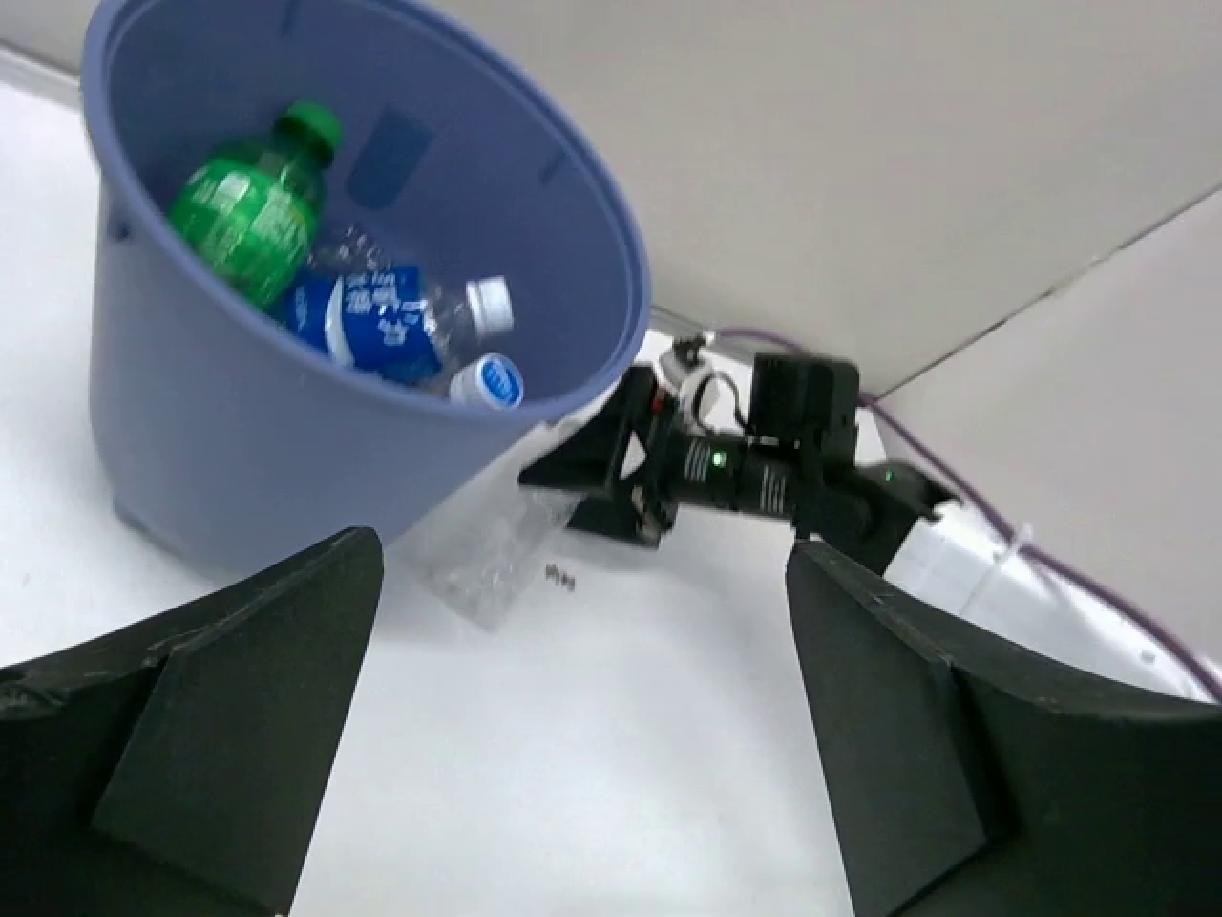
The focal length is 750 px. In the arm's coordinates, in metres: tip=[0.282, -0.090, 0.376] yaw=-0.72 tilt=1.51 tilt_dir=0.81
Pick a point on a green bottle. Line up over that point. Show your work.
Green bottle: pixel (249, 211)
Spot straight below the gripper: (197, 816)
Error right in the image ≈ -0.084 m, ignoring height (the point only appears right of the landing spot because of the viewpoint)
Error up in the image ≈ 0.208 m
Image right, in the arm's axes = (cos(yaw), sin(yaw)) = (cos(-0.72), sin(-0.72)) = (0.752, -0.659)
Image up, in the arm's axes = (-sin(yaw), cos(yaw)) = (0.659, 0.752)
Move = error right · image right + error up · image up = -0.084 · (0.752, -0.659) + 0.208 · (0.659, 0.752) = (0.074, 0.212) m
Target = tip + move = (0.282, -0.090) + (0.074, 0.212) = (0.356, 0.122) m
Distance to move = √(0.074² + 0.212²) = 0.225 m
Lined up already (within 0.02 m)? 0.225 ≥ 0.02, so no
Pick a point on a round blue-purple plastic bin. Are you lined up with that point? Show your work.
Round blue-purple plastic bin: pixel (243, 447)
Spot straight below the gripper: (197, 816)
Error right in the image ≈ -0.052 m, ignoring height (the point only appears right of the landing spot because of the viewpoint)
Error up in the image ≈ 0.106 m
Image right, in the arm's axes = (cos(yaw), sin(yaw)) = (cos(-0.72), sin(-0.72)) = (0.752, -0.659)
Image up, in the arm's axes = (-sin(yaw), cos(yaw)) = (0.659, 0.752)
Move = error right · image right + error up · image up = -0.052 · (0.752, -0.659) + 0.106 · (0.659, 0.752) = (0.031, 0.114) m
Target = tip + move = (0.282, -0.090) + (0.031, 0.114) = (0.313, 0.024) m
Distance to move = √(0.031² + 0.114²) = 0.118 m
Lined up (within 0.02 m)? 0.118 ≥ 0.02, so no
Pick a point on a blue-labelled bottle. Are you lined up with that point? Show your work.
Blue-labelled bottle: pixel (384, 323)
Spot straight below the gripper: (197, 816)
Error right in the image ≈ -0.011 m, ignoring height (the point only appears right of the landing spot because of the viewpoint)
Error up in the image ≈ 0.201 m
Image right, in the arm's axes = (cos(yaw), sin(yaw)) = (cos(-0.72), sin(-0.72)) = (0.752, -0.659)
Image up, in the arm's axes = (-sin(yaw), cos(yaw)) = (0.659, 0.752)
Move = error right · image right + error up · image up = -0.011 · (0.752, -0.659) + 0.201 · (0.659, 0.752) = (0.124, 0.158) m
Target = tip + move = (0.282, -0.090) + (0.124, 0.158) = (0.406, 0.068) m
Distance to move = √(0.124² + 0.158²) = 0.201 m
Lined up (within 0.02 m)? 0.201 ≥ 0.02, so no
